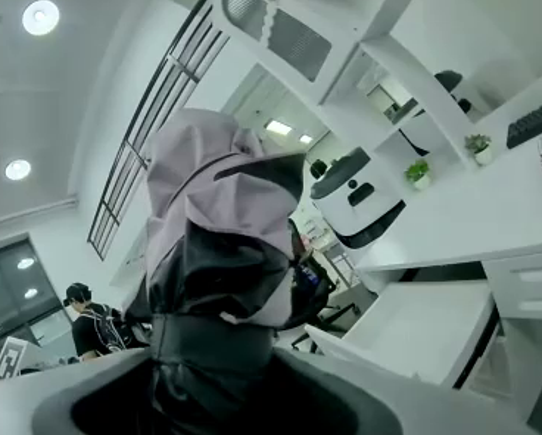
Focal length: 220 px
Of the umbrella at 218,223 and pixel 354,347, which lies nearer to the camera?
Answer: the umbrella at 218,223
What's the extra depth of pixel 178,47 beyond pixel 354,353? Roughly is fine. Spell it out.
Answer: two hundred five centimetres
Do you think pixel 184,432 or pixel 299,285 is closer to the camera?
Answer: pixel 184,432
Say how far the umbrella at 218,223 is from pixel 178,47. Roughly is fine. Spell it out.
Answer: three hundred forty-six centimetres
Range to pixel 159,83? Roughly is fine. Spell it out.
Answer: two hundred sixty-four centimetres
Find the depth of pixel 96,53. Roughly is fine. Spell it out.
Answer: two hundred fifty-seven centimetres
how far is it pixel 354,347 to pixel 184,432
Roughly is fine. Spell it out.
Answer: forty-four centimetres
